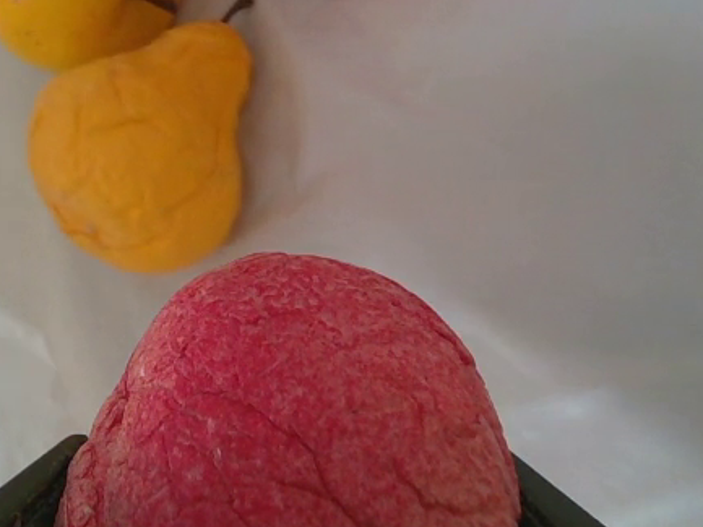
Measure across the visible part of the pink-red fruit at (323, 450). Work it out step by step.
Physical size ≈ 5.5 cm
Endpoints: (78, 450), (508, 450)
Size in the image = 508 - 78 = 430 px
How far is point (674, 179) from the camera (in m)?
0.143
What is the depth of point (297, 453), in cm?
7.0
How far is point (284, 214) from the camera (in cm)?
20.9
